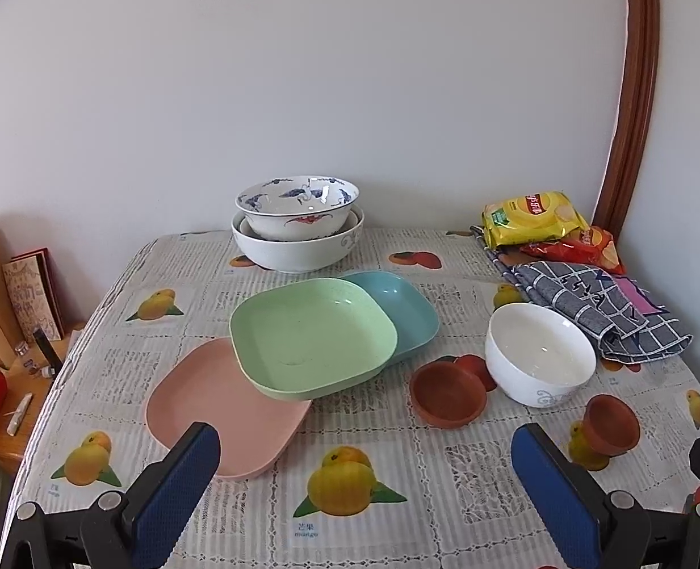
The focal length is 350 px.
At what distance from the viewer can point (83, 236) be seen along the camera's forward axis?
0.579 m

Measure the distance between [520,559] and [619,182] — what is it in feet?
2.550

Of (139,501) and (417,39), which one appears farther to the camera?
(417,39)

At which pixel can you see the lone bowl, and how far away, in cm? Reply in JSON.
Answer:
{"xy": [540, 355], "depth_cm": 34.4}

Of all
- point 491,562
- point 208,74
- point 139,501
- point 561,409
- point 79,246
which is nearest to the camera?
point 139,501

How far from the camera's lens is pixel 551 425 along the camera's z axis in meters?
0.288

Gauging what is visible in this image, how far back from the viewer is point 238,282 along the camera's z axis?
0.478 m

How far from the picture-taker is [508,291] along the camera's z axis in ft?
1.541

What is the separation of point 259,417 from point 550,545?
10.87 inches

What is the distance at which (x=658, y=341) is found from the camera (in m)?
0.353

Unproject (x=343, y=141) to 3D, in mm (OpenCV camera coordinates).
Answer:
(-14, -249, 571)

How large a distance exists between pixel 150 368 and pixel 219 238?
0.309 meters

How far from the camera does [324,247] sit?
0.451 m

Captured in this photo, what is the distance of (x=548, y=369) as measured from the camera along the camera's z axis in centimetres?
33.3

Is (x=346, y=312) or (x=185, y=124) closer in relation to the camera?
(x=346, y=312)

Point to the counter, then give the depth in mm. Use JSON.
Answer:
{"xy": [373, 528], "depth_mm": 212}

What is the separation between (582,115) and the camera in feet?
1.813

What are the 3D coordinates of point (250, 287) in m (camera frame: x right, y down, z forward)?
(-0.137, 0.002, 0.470)

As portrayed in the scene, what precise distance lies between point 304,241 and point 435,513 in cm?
35.9
